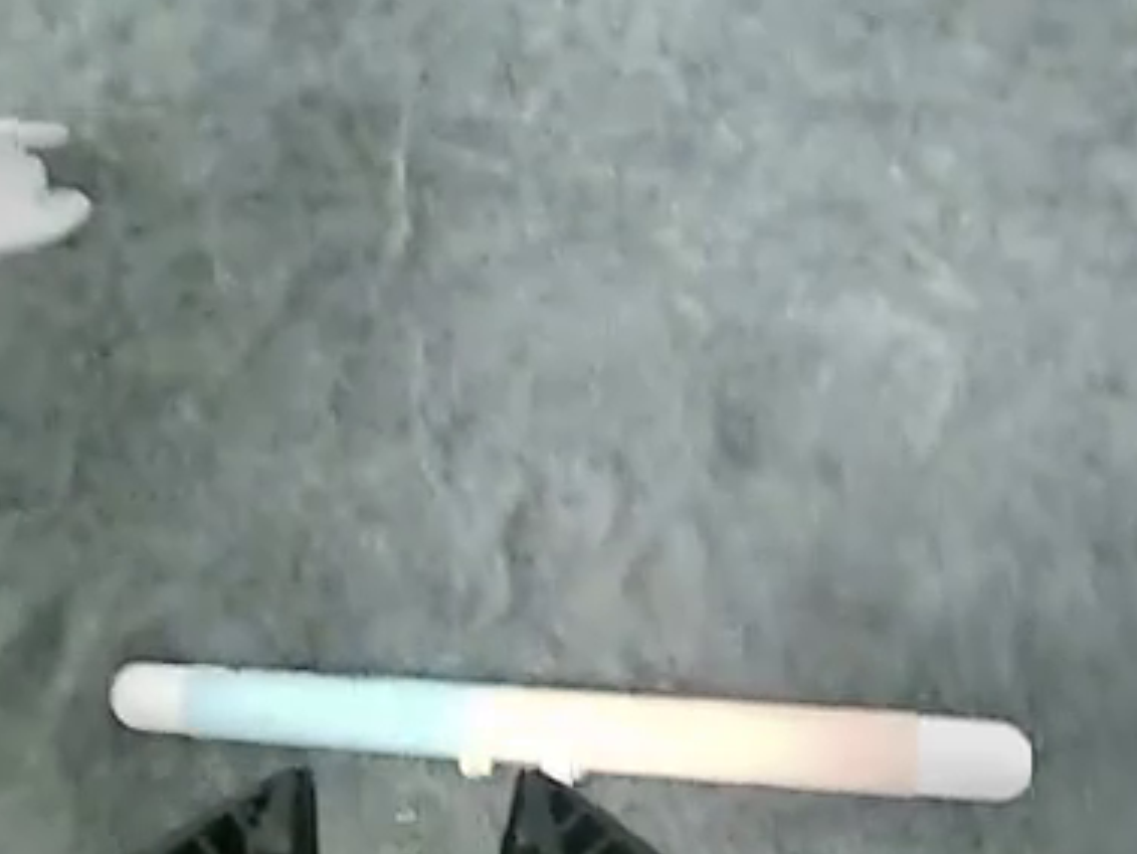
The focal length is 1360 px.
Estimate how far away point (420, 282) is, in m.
0.245
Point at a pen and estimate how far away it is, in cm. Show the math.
Position in the image: (571, 731)
Edges: (109, 705), (1032, 766)
Apparent size = sqrt((1032 - 109)^2 + (766 - 705)^2) = 925 px
Actual size ≈ 14.8 cm
Depth = focal length * actual size / apparent size = 1360 * 14.8 / 925 = 21.8 cm
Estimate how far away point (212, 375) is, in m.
0.252
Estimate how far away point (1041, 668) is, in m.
0.200
